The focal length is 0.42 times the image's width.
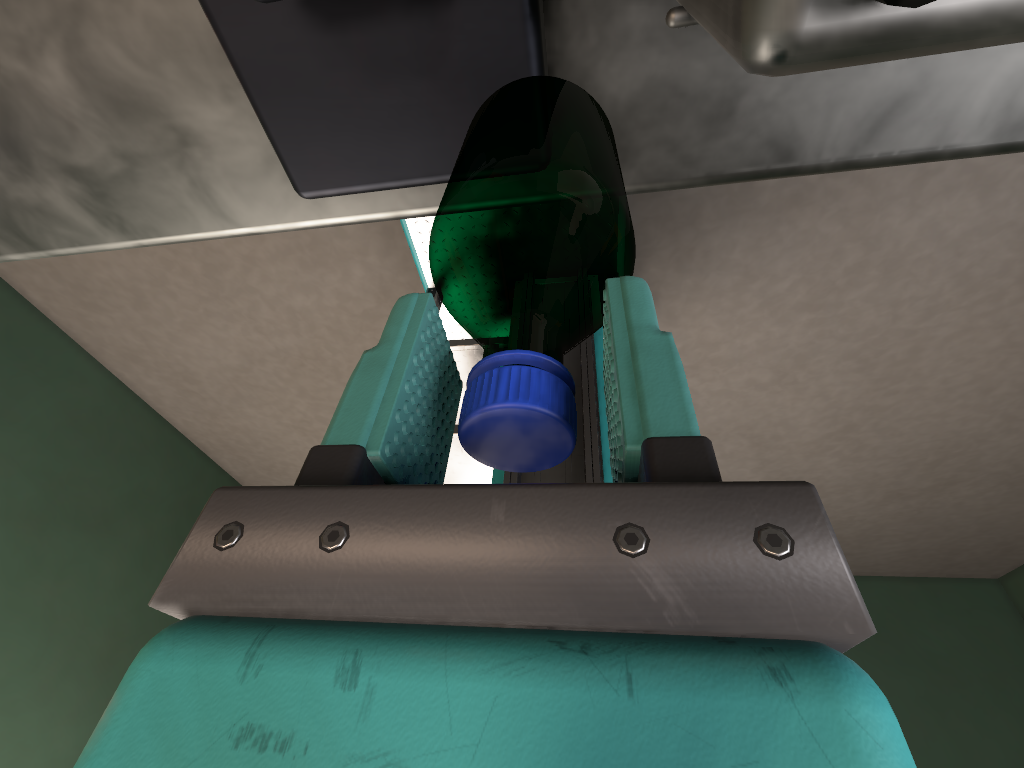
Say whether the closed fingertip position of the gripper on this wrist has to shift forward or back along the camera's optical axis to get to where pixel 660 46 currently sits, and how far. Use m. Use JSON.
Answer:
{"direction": "forward", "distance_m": 0.117}

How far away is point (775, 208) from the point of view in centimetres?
116.9

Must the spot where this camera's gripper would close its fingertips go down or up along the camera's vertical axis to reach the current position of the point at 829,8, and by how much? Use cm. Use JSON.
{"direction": "up", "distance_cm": 6.4}

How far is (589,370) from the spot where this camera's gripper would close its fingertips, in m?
0.80

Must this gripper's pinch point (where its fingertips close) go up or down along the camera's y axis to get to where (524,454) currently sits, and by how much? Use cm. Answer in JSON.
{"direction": "down", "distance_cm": 3.0}

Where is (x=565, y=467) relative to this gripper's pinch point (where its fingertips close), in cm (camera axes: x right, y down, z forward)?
(9.2, 16.3, 67.5)

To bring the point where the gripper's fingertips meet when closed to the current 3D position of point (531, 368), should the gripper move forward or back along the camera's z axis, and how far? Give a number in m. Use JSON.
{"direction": "back", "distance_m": 0.029}

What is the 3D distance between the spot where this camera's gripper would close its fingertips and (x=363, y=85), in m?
0.19

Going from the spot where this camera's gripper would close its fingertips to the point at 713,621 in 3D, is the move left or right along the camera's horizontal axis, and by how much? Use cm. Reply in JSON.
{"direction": "right", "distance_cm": 2.0}

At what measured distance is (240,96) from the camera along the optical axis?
11.12 inches

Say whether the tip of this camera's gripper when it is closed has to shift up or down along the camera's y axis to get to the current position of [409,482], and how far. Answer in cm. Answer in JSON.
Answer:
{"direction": "down", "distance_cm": 3.5}

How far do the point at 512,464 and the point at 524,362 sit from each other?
2.6 cm

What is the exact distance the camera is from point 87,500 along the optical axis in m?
1.78

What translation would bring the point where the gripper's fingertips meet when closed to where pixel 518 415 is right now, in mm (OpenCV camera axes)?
(-2, 20, -34)

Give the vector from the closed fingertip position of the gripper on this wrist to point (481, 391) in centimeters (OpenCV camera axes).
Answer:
(-1.1, 1.5, -3.1)

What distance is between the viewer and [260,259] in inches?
55.44

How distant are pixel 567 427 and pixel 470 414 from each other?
2.2 centimetres

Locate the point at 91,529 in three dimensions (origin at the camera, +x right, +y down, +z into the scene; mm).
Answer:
(-1675, 580, 1788)

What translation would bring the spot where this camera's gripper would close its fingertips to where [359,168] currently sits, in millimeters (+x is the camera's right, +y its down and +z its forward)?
(-92, -112, 130)
